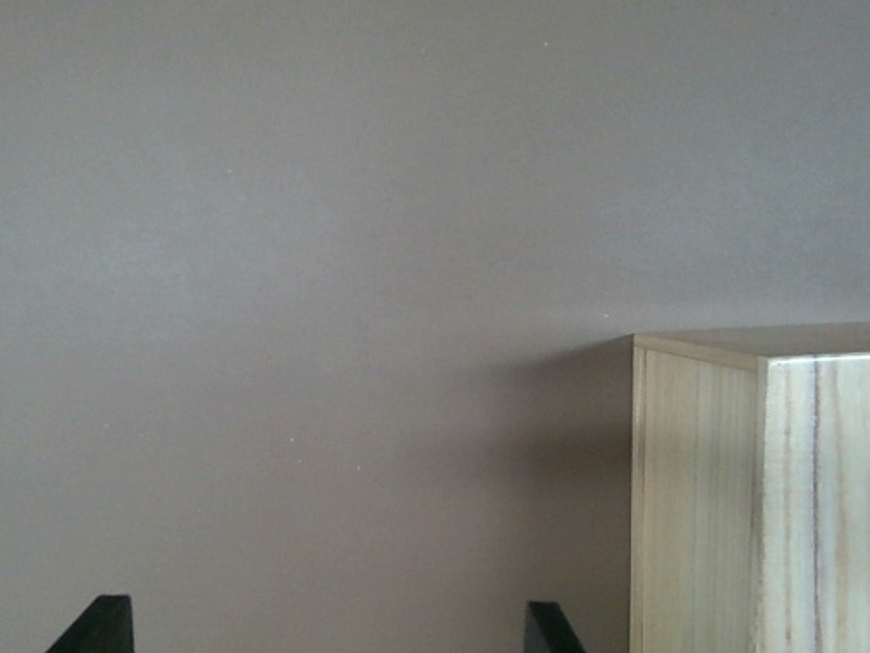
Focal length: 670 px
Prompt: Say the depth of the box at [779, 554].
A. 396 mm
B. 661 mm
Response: A

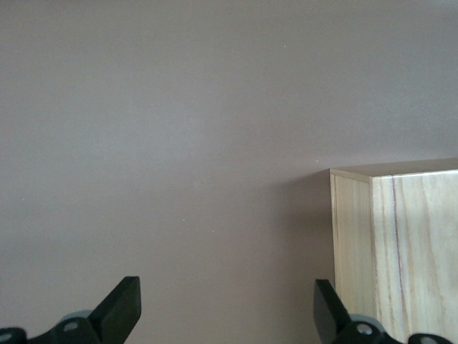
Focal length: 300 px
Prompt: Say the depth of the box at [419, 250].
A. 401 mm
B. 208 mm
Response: A

